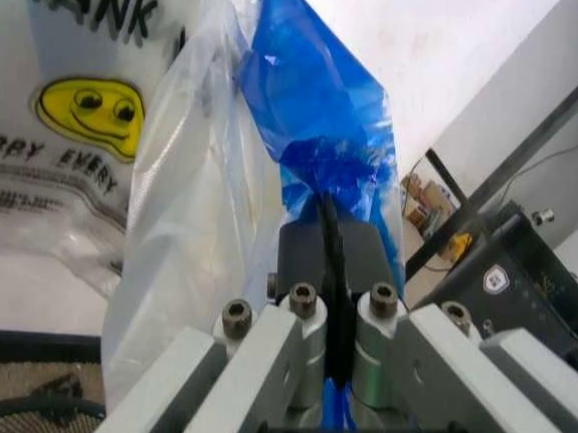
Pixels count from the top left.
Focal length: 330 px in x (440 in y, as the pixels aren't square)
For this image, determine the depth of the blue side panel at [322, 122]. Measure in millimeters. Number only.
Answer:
135
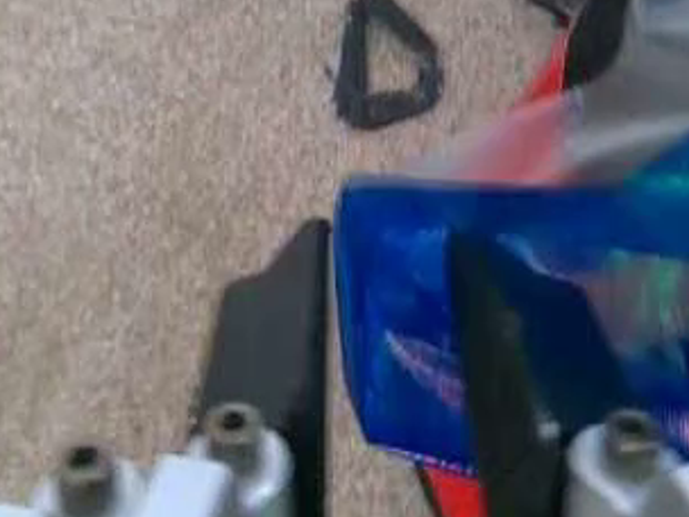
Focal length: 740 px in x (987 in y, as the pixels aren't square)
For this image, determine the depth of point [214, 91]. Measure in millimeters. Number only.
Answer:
368
